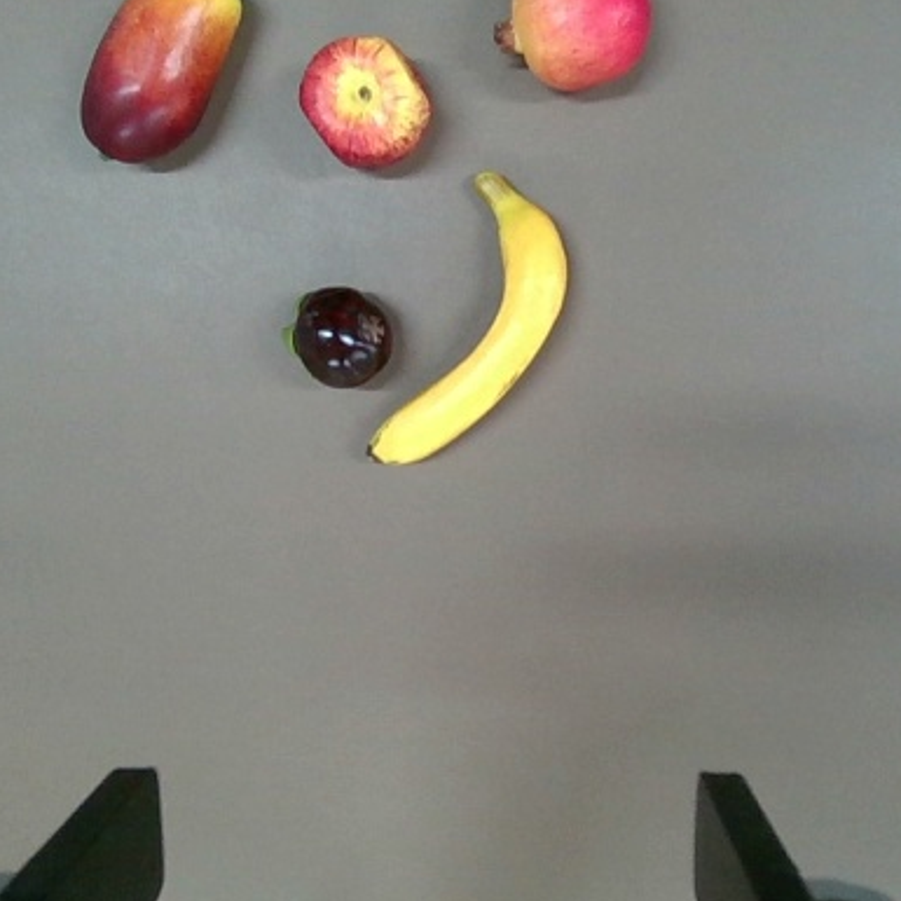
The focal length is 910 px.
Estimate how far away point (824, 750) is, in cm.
63.2
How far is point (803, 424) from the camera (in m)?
0.588
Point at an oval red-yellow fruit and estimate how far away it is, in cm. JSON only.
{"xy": [162, 50], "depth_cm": 50.4}
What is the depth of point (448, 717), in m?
0.636
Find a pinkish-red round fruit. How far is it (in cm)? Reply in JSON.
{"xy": [579, 22], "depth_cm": 48.0}
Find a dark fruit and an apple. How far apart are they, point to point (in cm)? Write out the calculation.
Dark fruit: at (340, 335), depth ≈ 53.5 cm
Apple: at (366, 101), depth ≈ 49.8 cm
Offset across the image ≈ 12.5 cm
Depth offset = 53.5 - 49.8 = 3.7 cm
Straight-line distance = √(offset across the image² + depth offset²) = √(12.5² + 3.7²) = 13.0 cm
